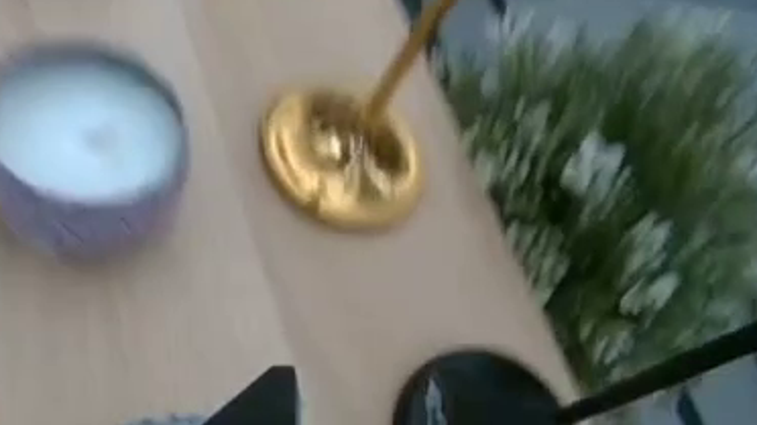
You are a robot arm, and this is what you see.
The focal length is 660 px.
Q1. In the camera image, which side of the white candle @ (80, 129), right or left, is the one nearer the gripper?
A1. right

Q2. Sliding the white candle straight sideways out of the frame, which way is the longer trip, right or left?
A2. right

